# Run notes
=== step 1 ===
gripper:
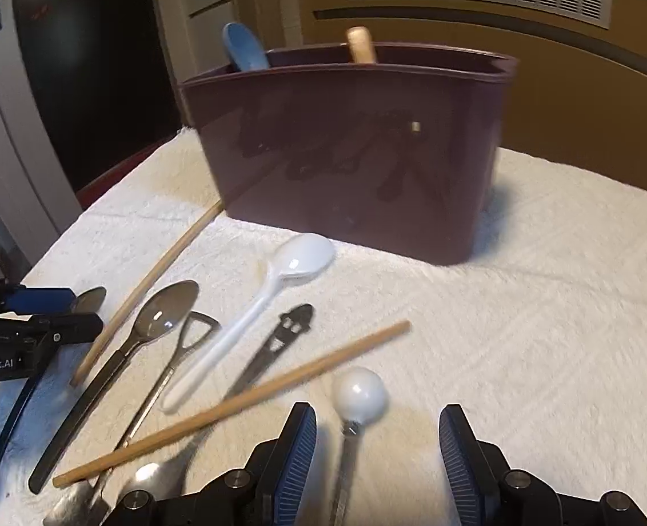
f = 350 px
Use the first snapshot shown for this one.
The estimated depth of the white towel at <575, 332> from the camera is 13.9 centimeters.
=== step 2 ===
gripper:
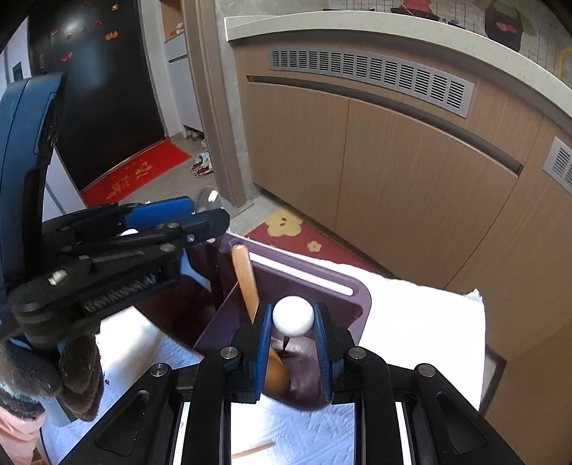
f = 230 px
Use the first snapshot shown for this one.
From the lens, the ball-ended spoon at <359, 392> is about 12.8 centimeters away.
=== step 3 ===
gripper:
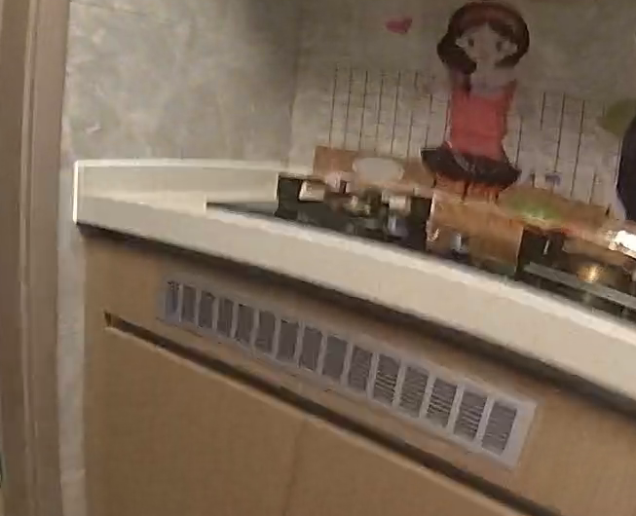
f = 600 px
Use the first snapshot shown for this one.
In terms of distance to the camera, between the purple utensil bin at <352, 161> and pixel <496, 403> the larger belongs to the purple utensil bin at <352, 161>.
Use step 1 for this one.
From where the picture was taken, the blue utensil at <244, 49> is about 21.1 centimeters away.
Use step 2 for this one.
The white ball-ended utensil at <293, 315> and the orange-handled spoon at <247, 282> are 6.7 centimeters apart.
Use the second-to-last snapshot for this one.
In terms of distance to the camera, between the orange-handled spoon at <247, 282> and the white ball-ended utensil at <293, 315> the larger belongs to the orange-handled spoon.
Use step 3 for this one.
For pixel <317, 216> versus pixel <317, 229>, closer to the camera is pixel <317, 229>.
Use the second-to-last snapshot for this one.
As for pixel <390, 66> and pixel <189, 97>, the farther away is pixel <189, 97>.
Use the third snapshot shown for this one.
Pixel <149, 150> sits 111.2 centimeters from the camera.
